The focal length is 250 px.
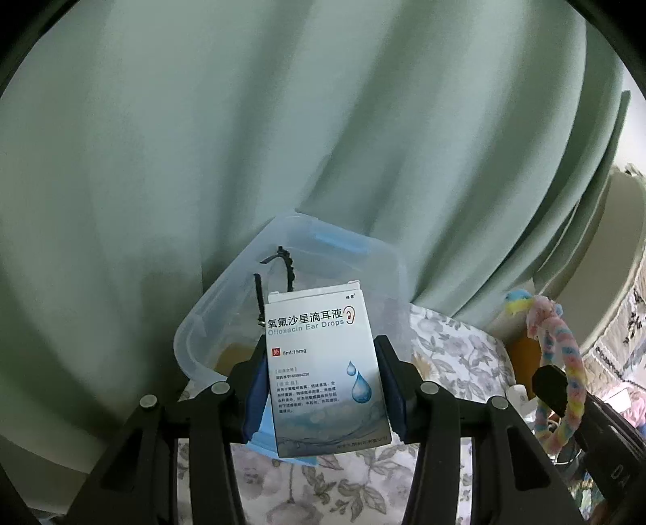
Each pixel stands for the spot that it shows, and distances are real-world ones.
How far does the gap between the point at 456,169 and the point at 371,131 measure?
16.0cm

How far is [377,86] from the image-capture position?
11.64 inches

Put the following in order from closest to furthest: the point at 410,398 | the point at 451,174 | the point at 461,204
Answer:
the point at 410,398 → the point at 451,174 → the point at 461,204

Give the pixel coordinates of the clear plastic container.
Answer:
(210, 315)

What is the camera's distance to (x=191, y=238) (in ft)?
1.13

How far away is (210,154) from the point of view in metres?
0.33

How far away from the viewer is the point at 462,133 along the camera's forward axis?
0.30 metres

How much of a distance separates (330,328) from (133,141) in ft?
0.88

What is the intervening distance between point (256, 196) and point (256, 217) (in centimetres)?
3.8

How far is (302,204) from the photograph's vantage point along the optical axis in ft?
1.46

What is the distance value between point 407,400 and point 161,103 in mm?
316

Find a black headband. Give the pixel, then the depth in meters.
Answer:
(290,266), 0.447 meters

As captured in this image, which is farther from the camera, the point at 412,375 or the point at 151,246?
the point at 151,246

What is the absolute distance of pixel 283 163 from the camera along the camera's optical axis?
0.36m

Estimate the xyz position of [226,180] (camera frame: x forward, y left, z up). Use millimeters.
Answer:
(377, 164, 164)

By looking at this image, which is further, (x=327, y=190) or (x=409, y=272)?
(x=409, y=272)

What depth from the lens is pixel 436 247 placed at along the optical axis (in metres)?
0.46

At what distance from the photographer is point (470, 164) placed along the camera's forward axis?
34.3cm

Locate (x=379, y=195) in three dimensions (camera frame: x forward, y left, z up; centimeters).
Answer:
(39.3, -9.7, 13.7)
